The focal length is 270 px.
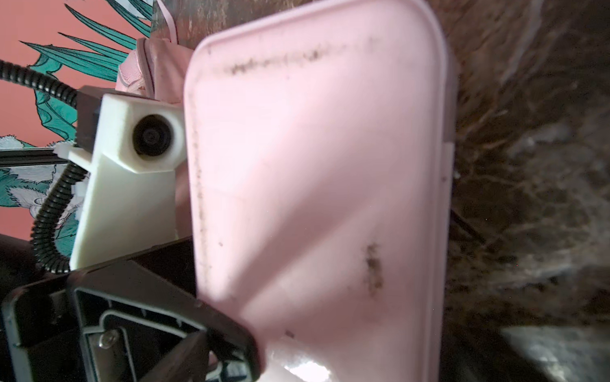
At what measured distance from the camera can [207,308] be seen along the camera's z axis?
106mm

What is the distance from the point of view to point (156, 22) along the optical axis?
451 millimetres

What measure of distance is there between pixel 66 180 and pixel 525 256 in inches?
8.67

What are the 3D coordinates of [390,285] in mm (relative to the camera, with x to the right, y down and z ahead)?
(21, 22, 66)

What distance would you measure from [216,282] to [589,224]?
11.5 centimetres

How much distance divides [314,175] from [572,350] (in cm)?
8.5

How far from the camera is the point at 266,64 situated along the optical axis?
7.6 centimetres

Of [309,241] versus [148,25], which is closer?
[309,241]

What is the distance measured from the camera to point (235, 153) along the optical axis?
8.8 centimetres

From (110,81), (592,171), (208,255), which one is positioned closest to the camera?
(592,171)

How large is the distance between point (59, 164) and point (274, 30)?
990mm

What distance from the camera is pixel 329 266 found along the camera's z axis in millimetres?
75

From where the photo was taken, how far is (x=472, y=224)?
0.090 meters

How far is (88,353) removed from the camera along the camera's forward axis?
115mm

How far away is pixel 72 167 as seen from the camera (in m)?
0.162

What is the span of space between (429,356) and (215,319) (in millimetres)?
72

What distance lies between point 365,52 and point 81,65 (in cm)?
71.9

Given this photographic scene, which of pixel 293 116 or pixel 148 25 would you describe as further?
pixel 148 25

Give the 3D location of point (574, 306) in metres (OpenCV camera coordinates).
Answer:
(0.074, 0.029, 0.070)

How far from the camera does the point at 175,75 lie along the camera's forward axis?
25.6 cm

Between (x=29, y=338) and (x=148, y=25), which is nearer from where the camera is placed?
(x=29, y=338)

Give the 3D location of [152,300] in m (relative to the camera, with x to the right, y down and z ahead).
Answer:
(-0.058, 0.040, 0.109)

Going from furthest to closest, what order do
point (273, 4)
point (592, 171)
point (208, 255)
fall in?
point (273, 4)
point (208, 255)
point (592, 171)
